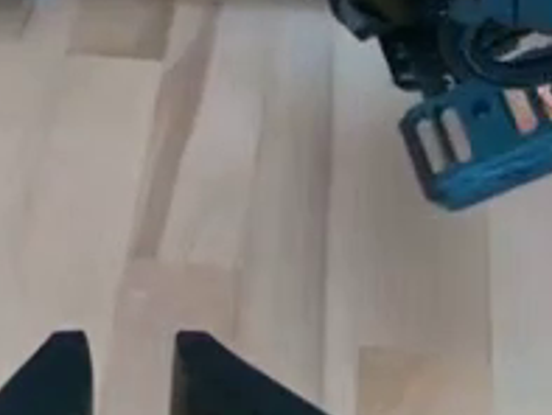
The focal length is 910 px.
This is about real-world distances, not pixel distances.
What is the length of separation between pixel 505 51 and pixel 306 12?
161 millimetres

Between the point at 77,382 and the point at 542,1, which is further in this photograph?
the point at 542,1

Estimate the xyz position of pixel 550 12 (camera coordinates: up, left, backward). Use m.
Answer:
(0.043, -0.058, -0.221)

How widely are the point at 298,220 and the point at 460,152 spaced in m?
0.092

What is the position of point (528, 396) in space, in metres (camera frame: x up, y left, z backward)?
(-0.068, -0.086, -0.353)

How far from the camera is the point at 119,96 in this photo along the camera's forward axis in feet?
1.374

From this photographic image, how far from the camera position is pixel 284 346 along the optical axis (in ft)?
1.171

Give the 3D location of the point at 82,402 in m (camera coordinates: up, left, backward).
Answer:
(-0.019, 0.018, -0.085)

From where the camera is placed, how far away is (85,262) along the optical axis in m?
0.370

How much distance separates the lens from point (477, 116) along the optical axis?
313mm

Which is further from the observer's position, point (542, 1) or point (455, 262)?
point (455, 262)

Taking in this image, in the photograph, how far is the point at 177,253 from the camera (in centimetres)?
37.6

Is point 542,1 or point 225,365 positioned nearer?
point 225,365

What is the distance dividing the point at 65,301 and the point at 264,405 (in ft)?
0.935

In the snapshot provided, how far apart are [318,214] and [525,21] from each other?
6.89 inches

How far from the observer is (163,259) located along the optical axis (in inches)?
14.72

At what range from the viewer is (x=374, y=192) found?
0.399 metres

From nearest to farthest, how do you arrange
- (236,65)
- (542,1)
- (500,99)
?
(542,1)
(500,99)
(236,65)

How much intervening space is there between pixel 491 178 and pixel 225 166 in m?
0.126

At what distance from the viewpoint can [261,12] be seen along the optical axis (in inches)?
17.76

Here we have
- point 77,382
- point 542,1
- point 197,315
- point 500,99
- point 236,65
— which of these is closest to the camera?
point 77,382

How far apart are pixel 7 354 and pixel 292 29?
0.206 metres

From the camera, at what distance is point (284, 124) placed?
416mm
